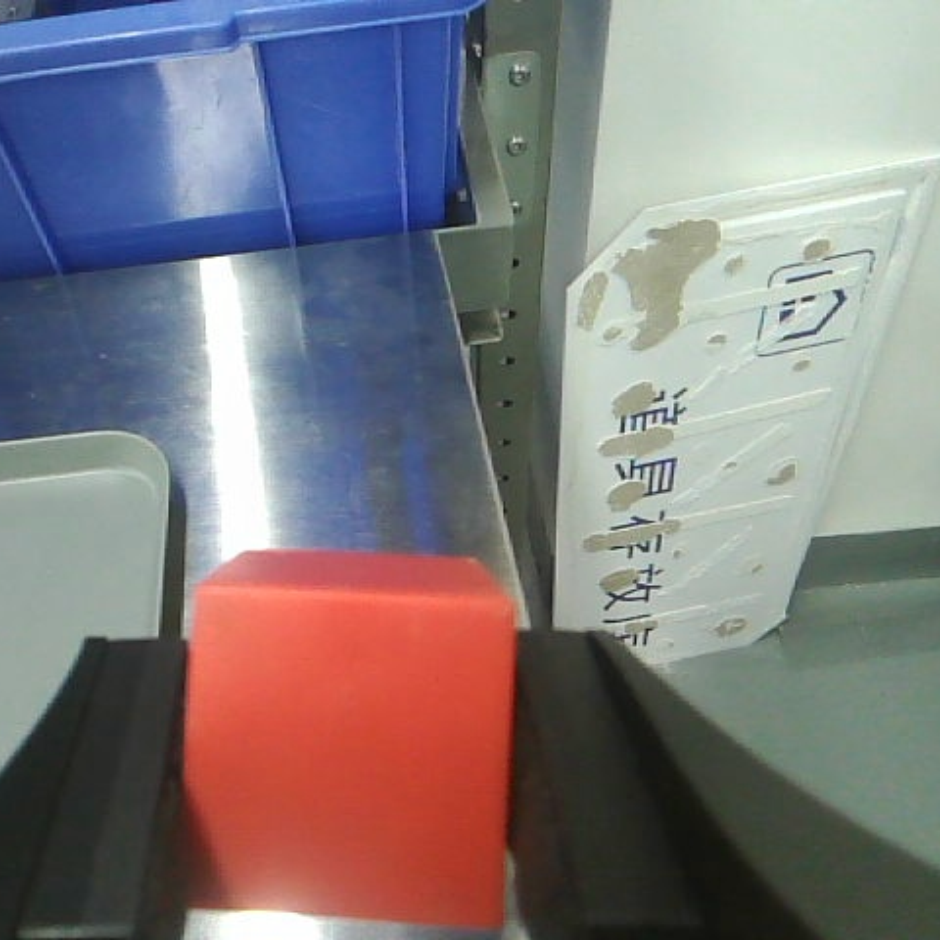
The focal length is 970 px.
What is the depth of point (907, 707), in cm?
111.6
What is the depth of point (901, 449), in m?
1.03
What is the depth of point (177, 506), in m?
0.41
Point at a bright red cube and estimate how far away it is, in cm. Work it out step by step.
Pixel: (349, 737)
Edge pixels: (184, 729), (511, 744)
Apparent size = √((511 − 184)² + (744 − 729)²) = 327 px
Real size ≈ 3.2 cm
Depth = focal length × real size ÷ apparent size = 970 × 3.2 ÷ 327 = 9.5 cm
